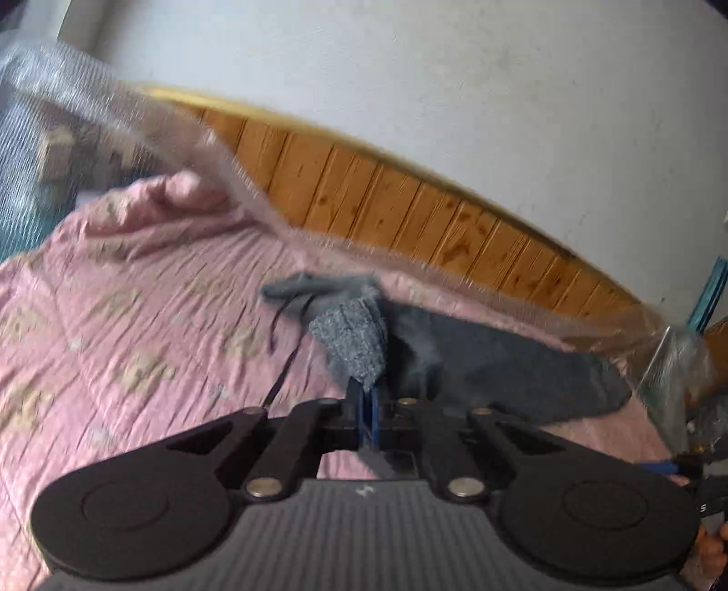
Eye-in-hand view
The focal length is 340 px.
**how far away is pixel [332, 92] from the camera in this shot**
54.2 centimetres.

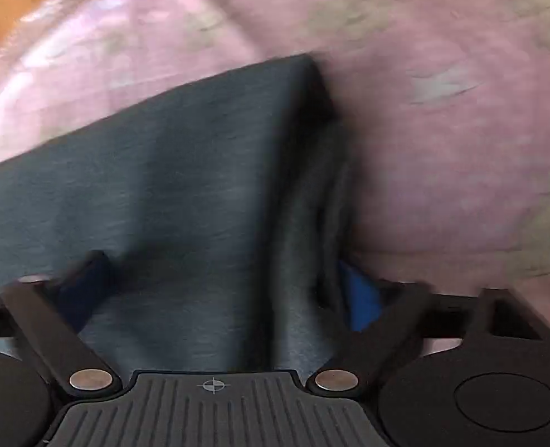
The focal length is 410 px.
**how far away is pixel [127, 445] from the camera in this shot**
4.6 centimetres.

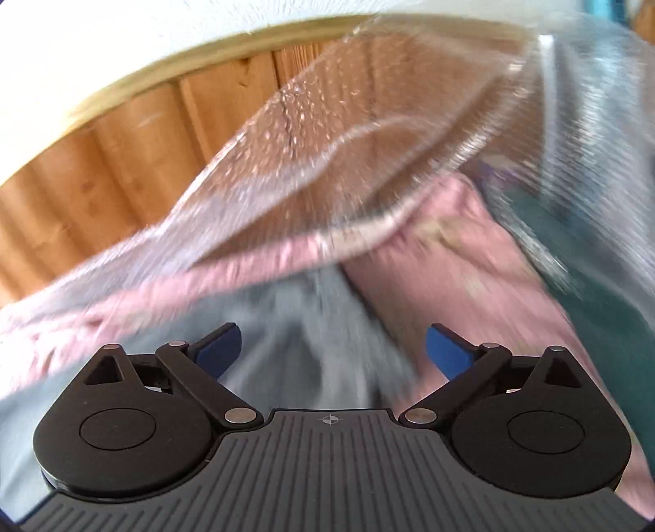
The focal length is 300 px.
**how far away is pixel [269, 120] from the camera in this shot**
21.1 centimetres.

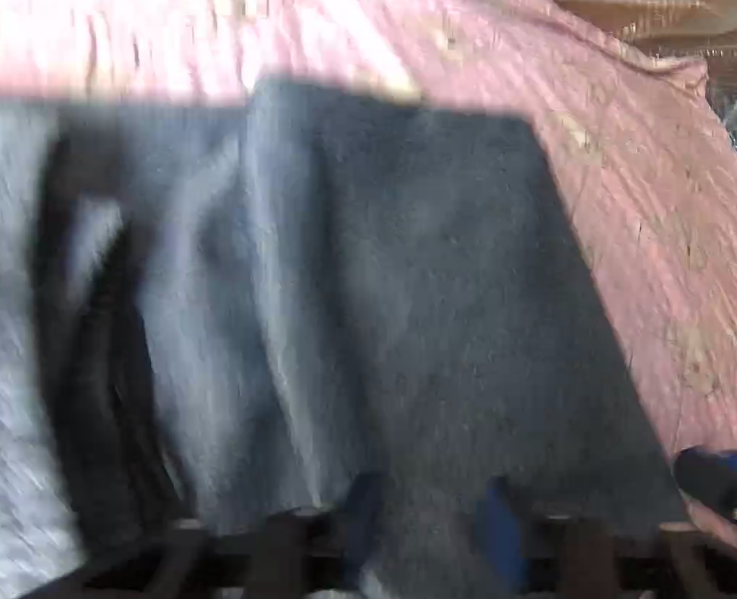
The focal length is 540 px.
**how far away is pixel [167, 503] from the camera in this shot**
14.0 centimetres.

